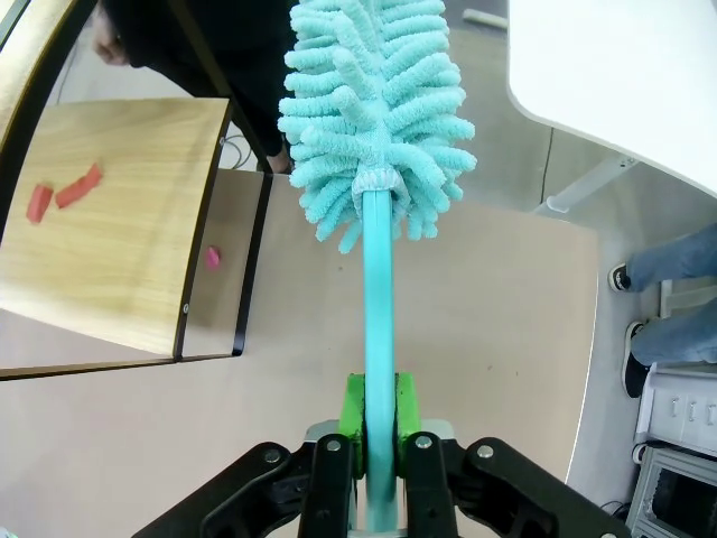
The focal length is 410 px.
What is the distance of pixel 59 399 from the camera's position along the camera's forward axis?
1.496 feet

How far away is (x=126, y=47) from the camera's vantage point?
371 millimetres

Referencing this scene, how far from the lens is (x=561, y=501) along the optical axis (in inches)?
2.97

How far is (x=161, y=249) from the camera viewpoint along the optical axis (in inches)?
11.32

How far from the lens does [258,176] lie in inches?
18.39

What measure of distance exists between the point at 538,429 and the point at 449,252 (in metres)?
0.216

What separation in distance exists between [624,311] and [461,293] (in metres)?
1.182

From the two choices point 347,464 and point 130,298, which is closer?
point 347,464

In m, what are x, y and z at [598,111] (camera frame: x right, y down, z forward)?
(0.334, -0.223, 0.437)

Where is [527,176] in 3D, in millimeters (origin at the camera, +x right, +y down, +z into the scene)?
(636, -366, 1316)

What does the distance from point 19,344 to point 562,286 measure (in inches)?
29.26

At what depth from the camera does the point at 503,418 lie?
0.393 m

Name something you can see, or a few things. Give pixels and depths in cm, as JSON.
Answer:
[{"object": "duster", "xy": [375, 101], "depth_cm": 13.1}, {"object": "shelf", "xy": [113, 214], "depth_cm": 29.8}]

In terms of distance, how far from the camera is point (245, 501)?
87 mm

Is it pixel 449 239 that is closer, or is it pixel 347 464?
pixel 347 464

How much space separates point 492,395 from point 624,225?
1.276m

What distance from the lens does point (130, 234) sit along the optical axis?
29.3 cm

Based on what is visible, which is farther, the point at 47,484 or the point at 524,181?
the point at 524,181
